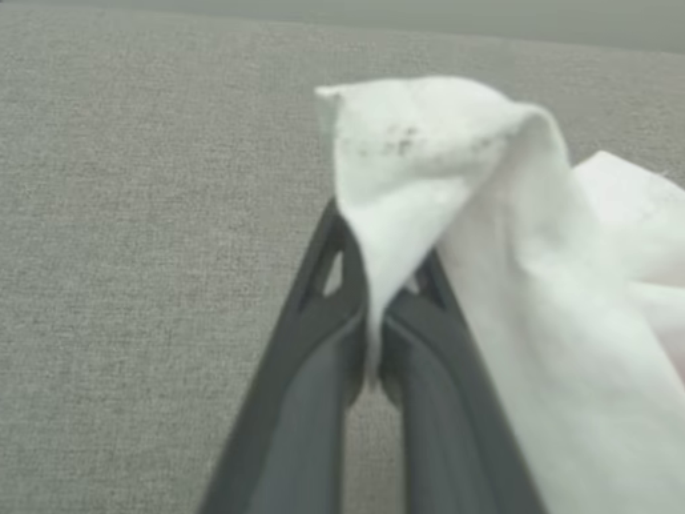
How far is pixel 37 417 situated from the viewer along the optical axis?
0.20 m

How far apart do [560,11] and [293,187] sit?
1.525ft

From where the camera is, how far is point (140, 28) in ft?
1.20

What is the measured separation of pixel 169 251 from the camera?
24.8 centimetres

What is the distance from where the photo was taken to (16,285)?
23.2 cm

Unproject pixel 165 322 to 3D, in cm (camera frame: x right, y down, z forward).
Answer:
(-6.1, 2.2, 22.9)

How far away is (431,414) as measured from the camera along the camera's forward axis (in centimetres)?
7.0

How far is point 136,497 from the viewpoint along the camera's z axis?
0.20 meters

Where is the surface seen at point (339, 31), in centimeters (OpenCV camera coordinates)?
(-0.2, -13.9, 38.6)

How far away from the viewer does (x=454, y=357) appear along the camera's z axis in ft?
0.24

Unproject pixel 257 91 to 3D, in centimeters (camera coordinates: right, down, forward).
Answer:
(-4.3, -8.5, 32.3)

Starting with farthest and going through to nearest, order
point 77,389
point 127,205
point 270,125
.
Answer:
point 270,125 > point 127,205 > point 77,389

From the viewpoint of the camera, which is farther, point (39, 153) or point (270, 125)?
point (270, 125)

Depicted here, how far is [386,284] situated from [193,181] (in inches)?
8.17

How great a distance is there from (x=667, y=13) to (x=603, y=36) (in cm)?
6.3

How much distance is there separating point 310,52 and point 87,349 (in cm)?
21.5

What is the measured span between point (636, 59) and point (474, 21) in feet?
0.81

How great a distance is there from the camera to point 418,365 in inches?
2.89

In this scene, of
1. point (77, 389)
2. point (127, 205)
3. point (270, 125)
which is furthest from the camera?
point (270, 125)

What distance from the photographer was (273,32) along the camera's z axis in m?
0.38

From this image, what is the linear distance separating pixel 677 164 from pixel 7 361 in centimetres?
30.5
